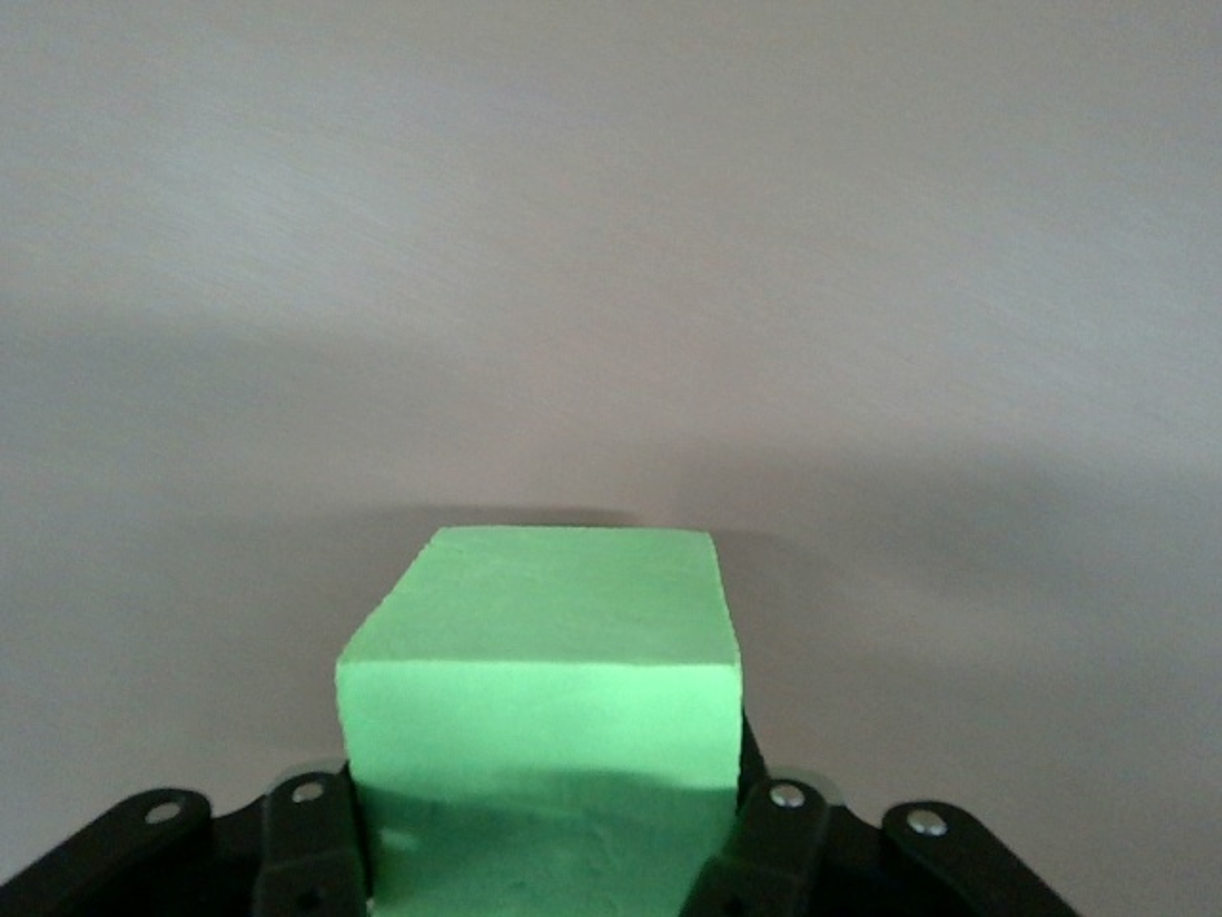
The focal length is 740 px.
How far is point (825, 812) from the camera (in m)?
0.11
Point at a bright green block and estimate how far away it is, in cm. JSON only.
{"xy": [541, 688], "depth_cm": 10.5}
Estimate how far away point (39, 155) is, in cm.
18.5
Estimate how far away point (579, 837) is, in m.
0.11
